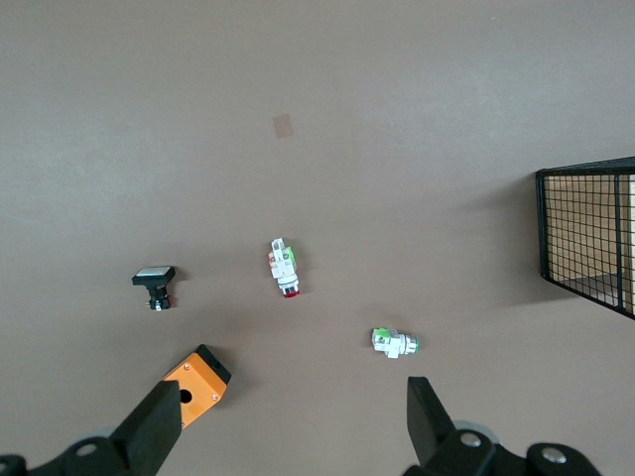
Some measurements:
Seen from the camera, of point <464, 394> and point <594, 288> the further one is point <464, 394>.
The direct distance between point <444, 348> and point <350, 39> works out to 46.0 centimetres.
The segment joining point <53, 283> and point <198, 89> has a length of 36.2 centimetres.
